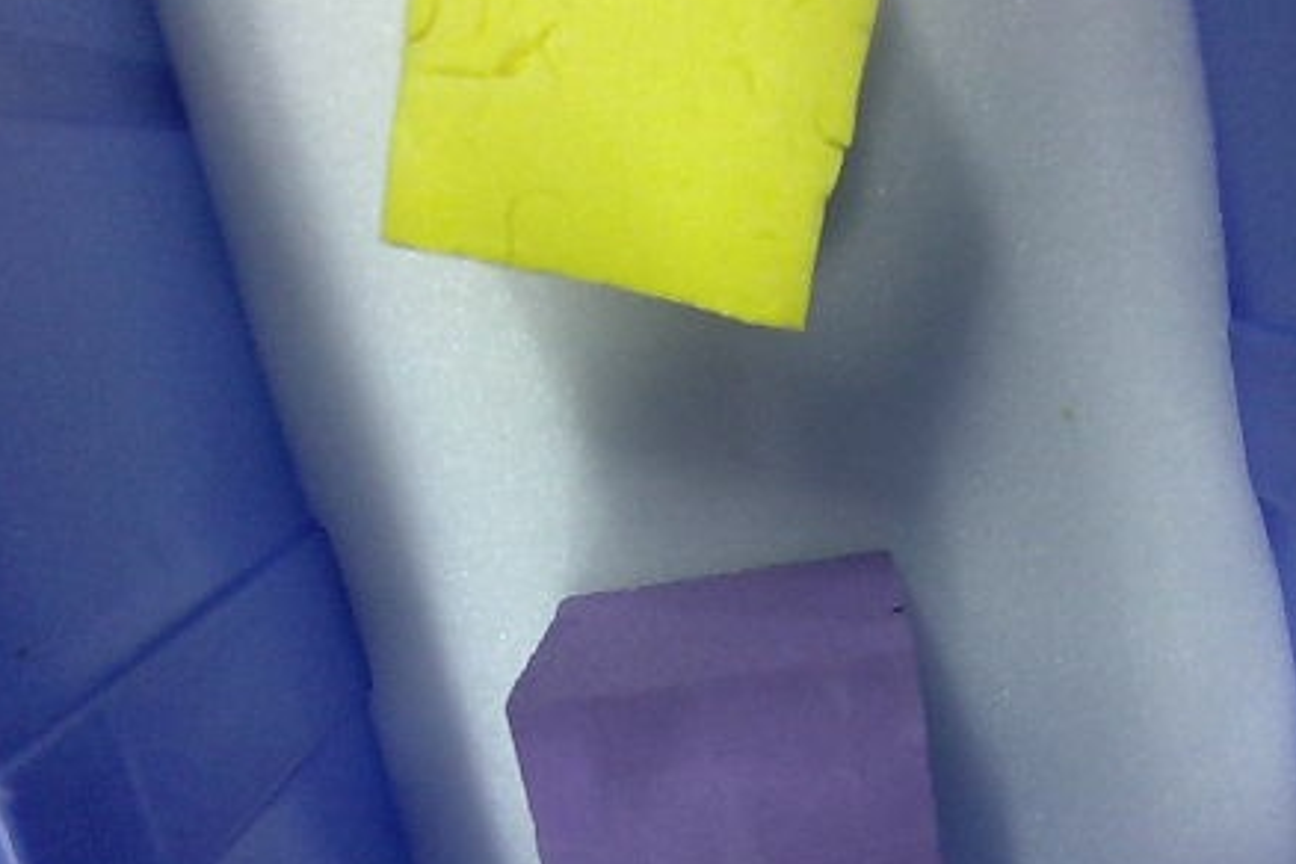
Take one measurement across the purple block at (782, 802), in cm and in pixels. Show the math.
Physical size ≈ 5.7 cm
Opposite edges: (539, 842), (927, 779)
Size in pixels = sqrt((927 - 539)^2 + (842 - 779)^2) = 393 px
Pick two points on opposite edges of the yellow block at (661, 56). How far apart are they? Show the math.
Physical size ≈ 5.8 cm
Opposite edges: (409, 6), (856, 95)
Size in pixels = sqrt((856 - 409)^2 + (95 - 6)^2) = 456 px
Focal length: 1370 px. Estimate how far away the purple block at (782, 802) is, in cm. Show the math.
Depth = focal length * physical size / size in pixels = 1370 * 5.7 / 393 = 19.9 cm
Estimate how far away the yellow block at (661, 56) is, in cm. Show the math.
Depth = focal length * physical size / size in pixels = 1370 * 5.8 / 456 = 17.4 cm
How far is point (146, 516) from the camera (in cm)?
19.5
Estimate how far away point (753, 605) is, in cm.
22.6
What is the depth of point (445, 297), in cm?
23.7
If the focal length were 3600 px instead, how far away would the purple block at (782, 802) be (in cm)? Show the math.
Depth = focal length * physical size / size in pixels = 3600 * 5.7 / 393 = 52.2 cm
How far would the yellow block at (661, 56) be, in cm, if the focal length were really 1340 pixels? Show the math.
Depth = focal length * physical size / size in pixels = 1340 * 5.8 / 456 = 17.0 cm
